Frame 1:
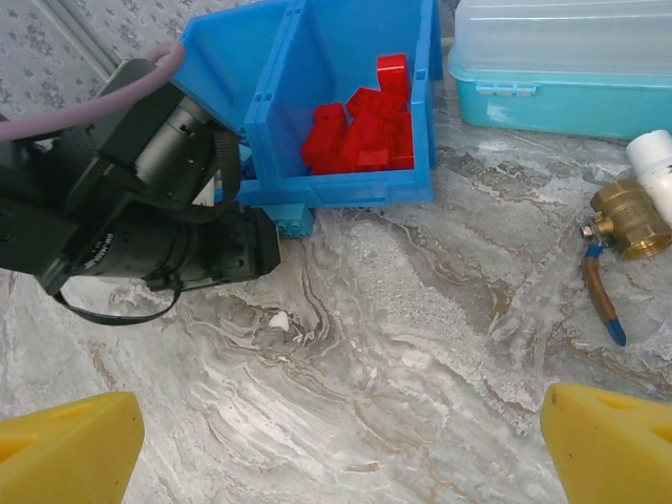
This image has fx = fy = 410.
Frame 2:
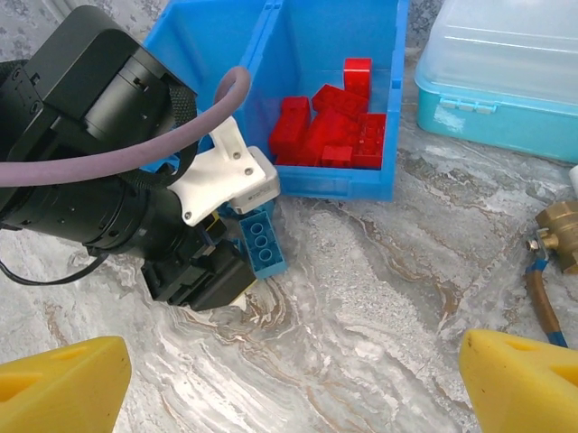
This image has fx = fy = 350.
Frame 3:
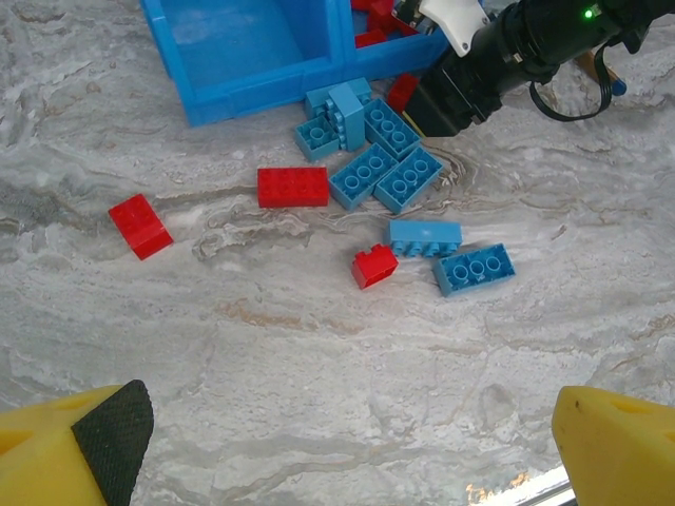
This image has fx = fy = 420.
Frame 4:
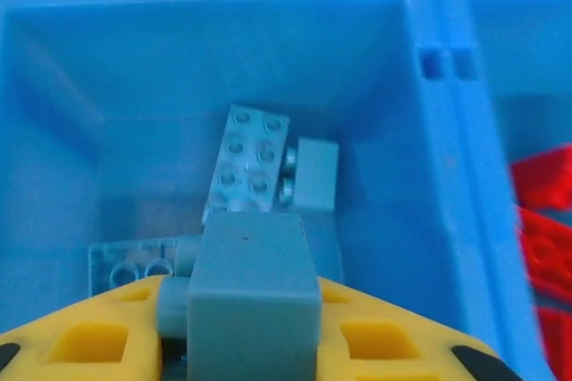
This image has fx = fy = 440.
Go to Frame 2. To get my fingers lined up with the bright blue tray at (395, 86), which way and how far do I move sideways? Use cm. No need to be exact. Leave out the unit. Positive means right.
+9
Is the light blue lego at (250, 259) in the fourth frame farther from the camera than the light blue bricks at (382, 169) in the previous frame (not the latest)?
no
